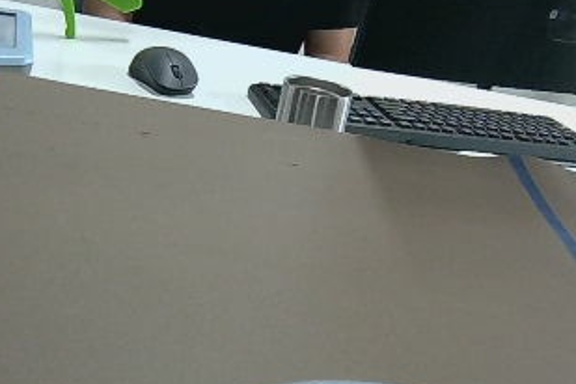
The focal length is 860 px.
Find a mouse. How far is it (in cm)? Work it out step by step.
Location: (163, 69)
Edges: (129, 70), (194, 70)
Apparent size = 194 - 129 = 65 px
Real size ≈ 8.1 cm
Depth = focal length × real size / apparent size = 860 × 8.1 / 65 = 107.2 cm
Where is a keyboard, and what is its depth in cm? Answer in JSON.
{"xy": [440, 125], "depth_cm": 104.9}
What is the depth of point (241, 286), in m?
0.407
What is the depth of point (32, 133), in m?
0.533
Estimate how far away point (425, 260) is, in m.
0.475
